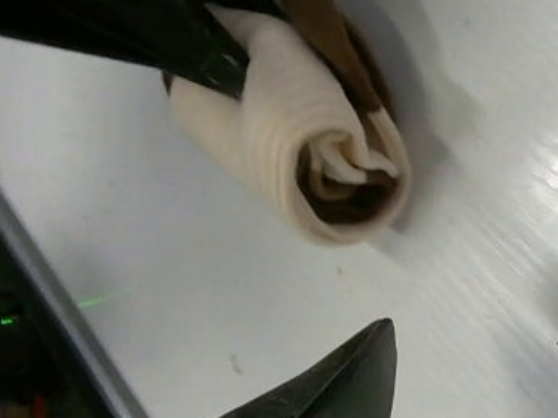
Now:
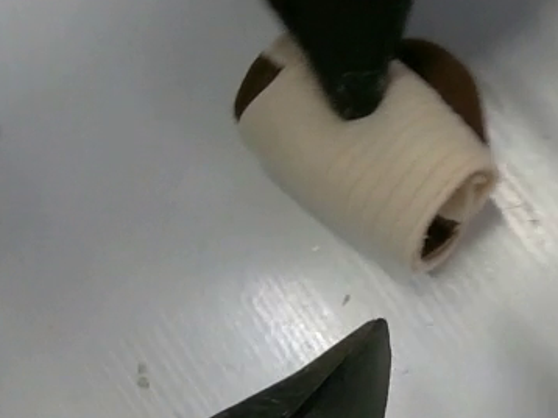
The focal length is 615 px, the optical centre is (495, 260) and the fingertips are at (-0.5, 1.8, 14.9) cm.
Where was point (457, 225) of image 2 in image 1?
[379, 180]
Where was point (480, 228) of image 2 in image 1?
[431, 166]
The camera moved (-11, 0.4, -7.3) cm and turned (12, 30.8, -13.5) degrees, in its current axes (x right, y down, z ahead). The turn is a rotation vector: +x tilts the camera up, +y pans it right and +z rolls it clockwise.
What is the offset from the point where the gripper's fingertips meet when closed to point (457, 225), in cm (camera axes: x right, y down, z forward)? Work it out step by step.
Match in image 1: (379, 180)
Lens distortion: small
Corrected for the turn = (379, 180) rotated by (-12, -30.8, 13.5) degrees = (-26, 228)
Disparity in x = -26 - 457 = -483 px
Pixels from centre = -26 - 495 = -521 px
Depth = (focal length * move right - pixels from centre * move ahead) / disparity = (615 * (-11) - (-521) * (-7.3)) / (-483) = (-6765 - 3803.3) / (-483) = -10568.3 / (-483) = 21.9 cm
Right of the camera = (x - centre x) * depth / focal length = (457 - 495) * 21.9 / 615 = -1.4 cm
Down from the camera = (y - centre y) * depth / focal length = (225 - 260) * 21.9 / 615 = -1.2 cm
Offset = (right, down, depth) - fingertips = (-1.4, -1.2, 21.9) - (-0.5, 1.8, 14.9) = (-0.9, -3.0, 7.0) cm
Between the fingers? no
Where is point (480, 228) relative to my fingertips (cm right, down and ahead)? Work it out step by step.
Match in image 1: (431, 166)
Lens distortion: small
Corrected for the turn = (431, 166) rotated by (-12, -30.8, 13.5) degrees = (58, 231)
Disparity in x = 58 - 480 = -422 px
Pixels from centre = 58 - 495 = -437 px
Depth = (focal length * move right - pixels from centre * move ahead) / disparity = (615 * (-11) - (-437) * (-7.3)) / (-422) = (-6765 - 3190.1) / (-422) = -9955.1 / (-422) = 23.6 cm
Right of the camera = (x - centre x) * depth / focal length = (480 - 495) * 23.6 / 615 = -0.6 cm
Down from the camera = (y - centre y) * depth / focal length = (228 - 260) * 23.6 / 615 = -1.2 cm
Offset = (right, down, depth) - fingertips = (-0.6, -1.2, 23.6) - (-0.5, 1.8, 14.9) = (-0.1, -3.0, 8.7) cm
Between the fingers? no
